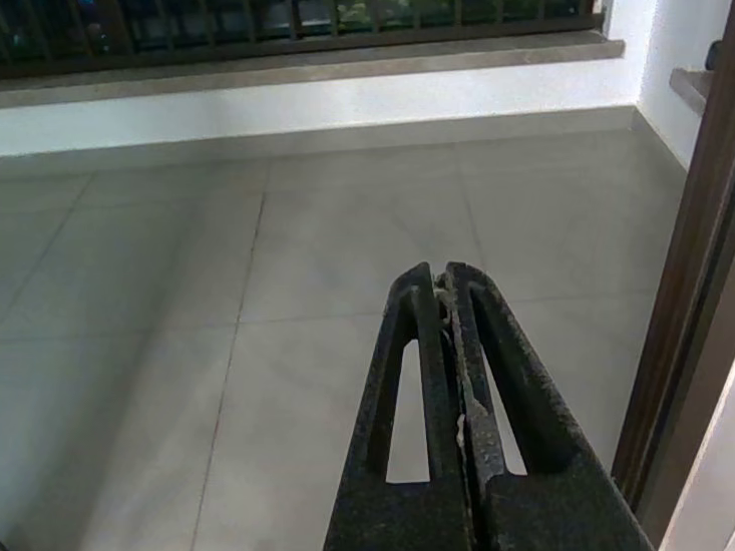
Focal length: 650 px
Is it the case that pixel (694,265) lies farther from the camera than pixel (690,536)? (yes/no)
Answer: no
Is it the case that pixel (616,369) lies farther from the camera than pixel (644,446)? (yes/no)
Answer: yes
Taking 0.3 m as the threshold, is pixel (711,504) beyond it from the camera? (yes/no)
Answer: yes
